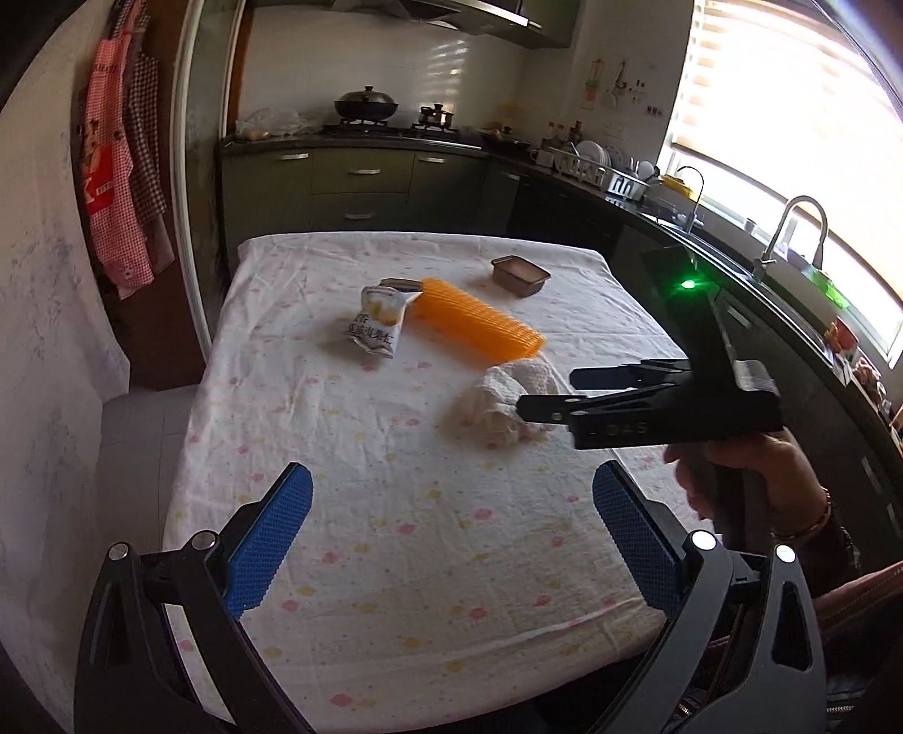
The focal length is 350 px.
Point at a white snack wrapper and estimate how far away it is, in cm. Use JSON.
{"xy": [374, 330], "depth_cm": 29.6}
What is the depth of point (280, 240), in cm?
40.8
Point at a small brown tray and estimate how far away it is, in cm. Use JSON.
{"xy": [515, 274], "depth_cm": 44.4}
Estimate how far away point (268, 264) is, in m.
0.380
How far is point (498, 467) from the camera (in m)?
0.239
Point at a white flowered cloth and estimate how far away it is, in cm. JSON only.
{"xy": [452, 577], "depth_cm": 17.4}
